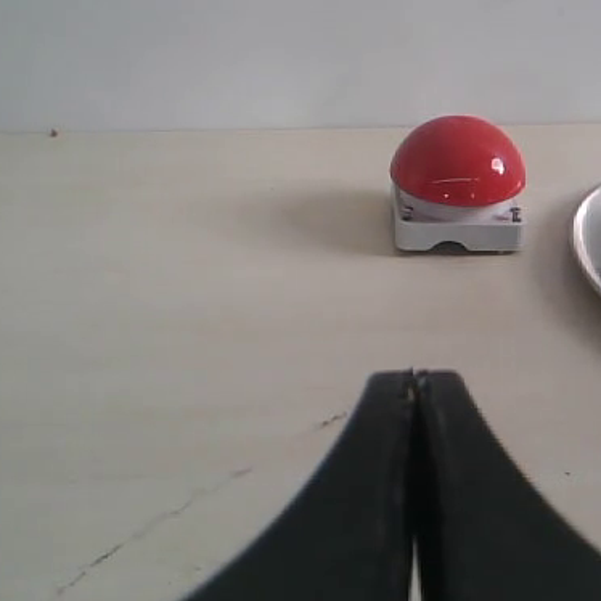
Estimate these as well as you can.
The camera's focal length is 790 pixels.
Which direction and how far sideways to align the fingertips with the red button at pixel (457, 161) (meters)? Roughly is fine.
0.03 to the right
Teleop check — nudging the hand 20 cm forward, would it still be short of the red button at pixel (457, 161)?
yes
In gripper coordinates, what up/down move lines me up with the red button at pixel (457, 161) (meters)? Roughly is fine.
0.07 down
